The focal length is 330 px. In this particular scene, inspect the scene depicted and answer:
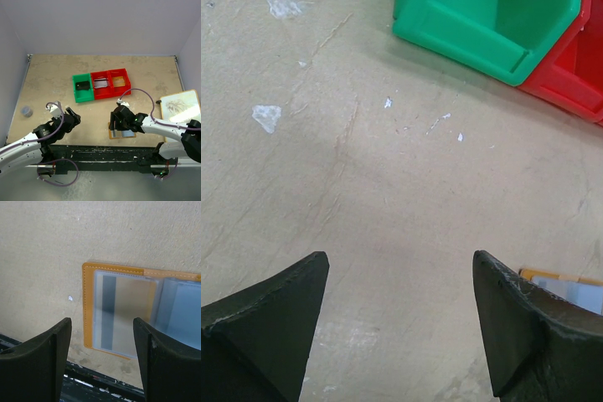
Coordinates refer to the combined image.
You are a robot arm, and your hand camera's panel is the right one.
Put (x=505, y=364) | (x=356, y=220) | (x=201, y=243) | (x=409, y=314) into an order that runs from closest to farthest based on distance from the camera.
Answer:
(x=505, y=364) < (x=201, y=243) < (x=356, y=220) < (x=409, y=314)

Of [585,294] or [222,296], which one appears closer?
[222,296]

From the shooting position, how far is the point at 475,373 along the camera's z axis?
29.2 centimetres

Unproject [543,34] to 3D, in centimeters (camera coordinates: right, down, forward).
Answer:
(10.5, -12.4, 23.7)

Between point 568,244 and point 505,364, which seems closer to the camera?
point 505,364

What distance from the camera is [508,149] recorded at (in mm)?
305

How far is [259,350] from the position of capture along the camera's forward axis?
8.3 centimetres

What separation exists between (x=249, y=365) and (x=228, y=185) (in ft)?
0.466

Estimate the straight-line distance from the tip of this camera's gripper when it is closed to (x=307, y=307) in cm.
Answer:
4.5

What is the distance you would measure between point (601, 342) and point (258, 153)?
0.201m

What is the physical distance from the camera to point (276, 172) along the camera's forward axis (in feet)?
0.678

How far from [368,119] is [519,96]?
162 millimetres

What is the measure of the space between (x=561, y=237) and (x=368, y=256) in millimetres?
227

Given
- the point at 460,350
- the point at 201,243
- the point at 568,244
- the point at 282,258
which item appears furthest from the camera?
the point at 568,244

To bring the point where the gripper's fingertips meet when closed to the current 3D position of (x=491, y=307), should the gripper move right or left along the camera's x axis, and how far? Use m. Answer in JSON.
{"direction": "right", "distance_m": 0.032}

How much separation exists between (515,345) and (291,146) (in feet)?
0.581

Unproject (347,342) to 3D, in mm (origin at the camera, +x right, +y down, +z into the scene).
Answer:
(-39, 101, 232)

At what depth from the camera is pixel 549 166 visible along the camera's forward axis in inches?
13.18

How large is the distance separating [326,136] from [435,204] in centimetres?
10.0

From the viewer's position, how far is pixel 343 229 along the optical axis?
0.229 metres

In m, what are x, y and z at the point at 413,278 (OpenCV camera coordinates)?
(0.009, 0.061, 0.258)

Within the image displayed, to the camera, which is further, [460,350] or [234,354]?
[460,350]

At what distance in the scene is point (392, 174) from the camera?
9.70 inches

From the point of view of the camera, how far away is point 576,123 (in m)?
0.355

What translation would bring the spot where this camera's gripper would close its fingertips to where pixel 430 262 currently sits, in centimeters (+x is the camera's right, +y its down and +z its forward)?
(2.4, 2.4, 11.7)

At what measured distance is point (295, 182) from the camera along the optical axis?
0.697 feet

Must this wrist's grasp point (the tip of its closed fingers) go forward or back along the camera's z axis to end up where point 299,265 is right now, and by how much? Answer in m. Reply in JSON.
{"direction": "back", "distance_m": 0.027}
